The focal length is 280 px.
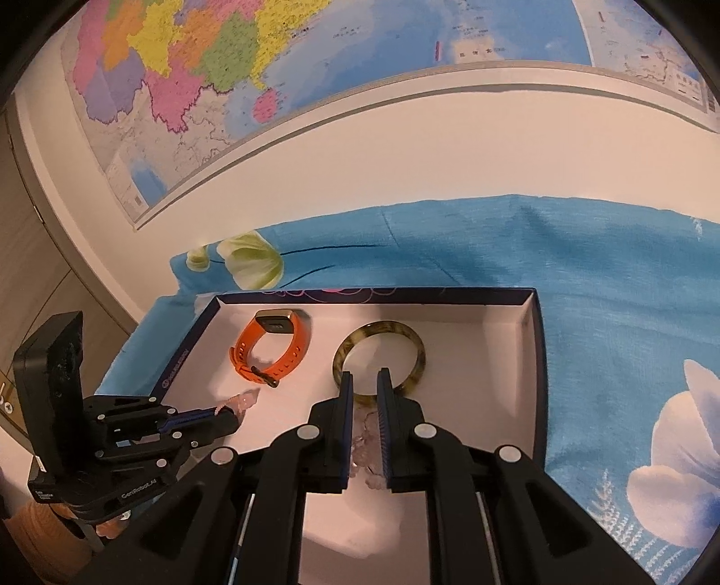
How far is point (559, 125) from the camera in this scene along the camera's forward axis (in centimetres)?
12.7

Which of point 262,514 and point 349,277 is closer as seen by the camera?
point 262,514

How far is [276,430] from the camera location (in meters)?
0.170

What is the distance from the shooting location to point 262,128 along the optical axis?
8.48 inches

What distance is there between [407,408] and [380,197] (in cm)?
20.4

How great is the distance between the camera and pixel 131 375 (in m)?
0.292

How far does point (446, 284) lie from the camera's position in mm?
238

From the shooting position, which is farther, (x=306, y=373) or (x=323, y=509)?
(x=306, y=373)

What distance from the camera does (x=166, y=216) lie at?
1.242 ft

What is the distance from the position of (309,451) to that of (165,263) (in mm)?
639

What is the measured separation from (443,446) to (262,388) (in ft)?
0.551

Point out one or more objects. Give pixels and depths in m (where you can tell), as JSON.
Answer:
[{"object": "colourful map", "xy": [279, 67]}, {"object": "wooden door", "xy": [32, 251]}, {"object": "cream wall", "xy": [405, 157], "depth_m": 0.202}]

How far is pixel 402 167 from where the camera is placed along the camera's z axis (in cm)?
20.9

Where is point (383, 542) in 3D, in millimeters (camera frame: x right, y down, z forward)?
(11, 116, 102)

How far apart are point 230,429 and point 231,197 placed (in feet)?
0.895

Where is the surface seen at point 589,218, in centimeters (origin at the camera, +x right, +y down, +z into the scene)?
(17.9, -7.3, 15.2)

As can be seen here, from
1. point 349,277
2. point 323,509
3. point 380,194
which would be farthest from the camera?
point 349,277

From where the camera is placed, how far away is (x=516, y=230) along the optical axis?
187mm
